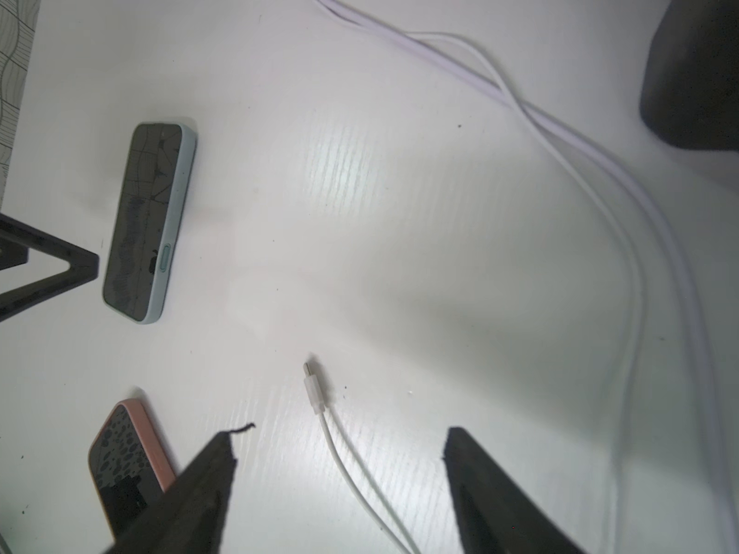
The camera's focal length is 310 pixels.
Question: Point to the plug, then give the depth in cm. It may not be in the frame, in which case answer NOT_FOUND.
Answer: (313, 388), 17.0 centimeters

